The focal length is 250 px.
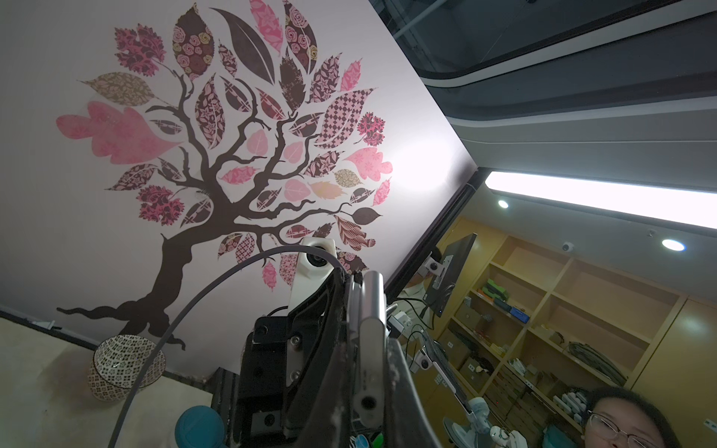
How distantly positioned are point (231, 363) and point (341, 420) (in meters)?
0.784

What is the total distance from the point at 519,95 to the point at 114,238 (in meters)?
2.737

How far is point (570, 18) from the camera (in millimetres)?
1838

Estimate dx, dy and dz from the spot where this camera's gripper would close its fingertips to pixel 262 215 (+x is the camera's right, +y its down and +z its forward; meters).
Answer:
(-0.251, -0.048, 0.541)

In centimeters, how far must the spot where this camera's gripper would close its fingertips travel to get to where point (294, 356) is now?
8.5

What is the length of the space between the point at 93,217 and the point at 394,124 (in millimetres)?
714

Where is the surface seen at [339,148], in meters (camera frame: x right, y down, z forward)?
(-0.058, -0.165, 0.672)

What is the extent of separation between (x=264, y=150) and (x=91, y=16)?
1.164 ft

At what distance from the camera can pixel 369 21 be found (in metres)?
0.626

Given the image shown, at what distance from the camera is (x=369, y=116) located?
0.680 meters

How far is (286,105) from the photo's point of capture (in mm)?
601

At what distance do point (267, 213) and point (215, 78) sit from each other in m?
0.299

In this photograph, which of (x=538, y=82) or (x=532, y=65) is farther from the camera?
(x=538, y=82)

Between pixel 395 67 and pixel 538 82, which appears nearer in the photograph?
pixel 395 67

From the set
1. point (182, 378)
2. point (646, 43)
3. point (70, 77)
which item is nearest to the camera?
point (70, 77)

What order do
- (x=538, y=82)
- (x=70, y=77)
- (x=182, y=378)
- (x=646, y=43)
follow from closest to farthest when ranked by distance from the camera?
(x=70, y=77), (x=182, y=378), (x=646, y=43), (x=538, y=82)

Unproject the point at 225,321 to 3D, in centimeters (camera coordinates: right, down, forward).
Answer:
(-35.5, 26.1, 65.5)

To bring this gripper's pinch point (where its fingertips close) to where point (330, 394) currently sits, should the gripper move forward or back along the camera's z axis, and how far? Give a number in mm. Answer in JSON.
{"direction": "back", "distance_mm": 26}

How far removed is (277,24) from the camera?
561 millimetres

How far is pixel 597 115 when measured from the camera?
1634mm

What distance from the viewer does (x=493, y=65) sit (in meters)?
1.744

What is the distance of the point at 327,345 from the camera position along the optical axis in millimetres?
129

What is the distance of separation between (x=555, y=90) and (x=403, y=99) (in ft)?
6.439

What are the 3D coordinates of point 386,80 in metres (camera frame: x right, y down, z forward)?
(0.067, -0.338, 0.673)

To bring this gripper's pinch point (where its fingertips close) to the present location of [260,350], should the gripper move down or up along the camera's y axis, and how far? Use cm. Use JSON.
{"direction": "down", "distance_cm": 3.4}

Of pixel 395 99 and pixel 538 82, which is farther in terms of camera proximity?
pixel 538 82

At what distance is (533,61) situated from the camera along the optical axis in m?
1.532
